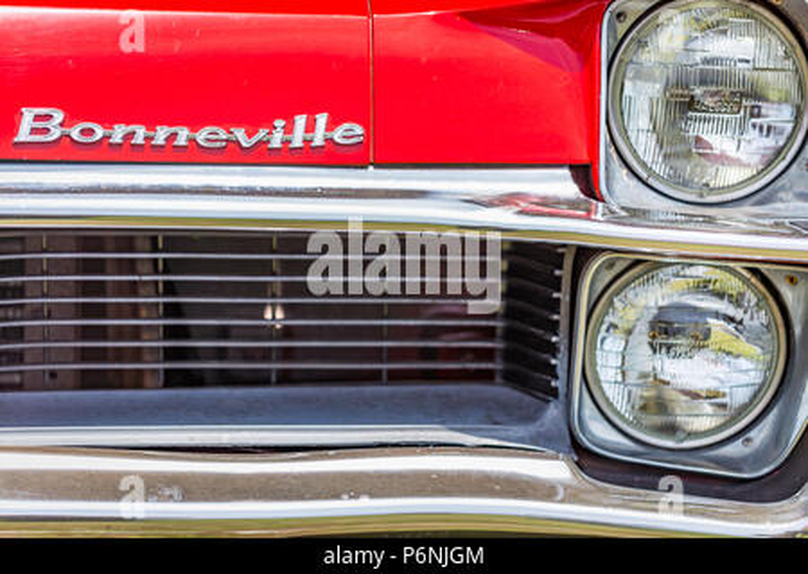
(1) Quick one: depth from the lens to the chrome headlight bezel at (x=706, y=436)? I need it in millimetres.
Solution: The depth is 989 mm.
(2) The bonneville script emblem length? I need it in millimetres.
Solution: I'd guess 243 mm.
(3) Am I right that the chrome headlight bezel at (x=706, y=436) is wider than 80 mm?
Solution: yes
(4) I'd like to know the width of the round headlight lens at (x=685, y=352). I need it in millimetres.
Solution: Probably around 149 mm.
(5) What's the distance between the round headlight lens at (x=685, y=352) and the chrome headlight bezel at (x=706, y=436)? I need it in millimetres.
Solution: ~67 mm
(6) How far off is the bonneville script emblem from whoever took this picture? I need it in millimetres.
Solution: 945 mm from the camera.
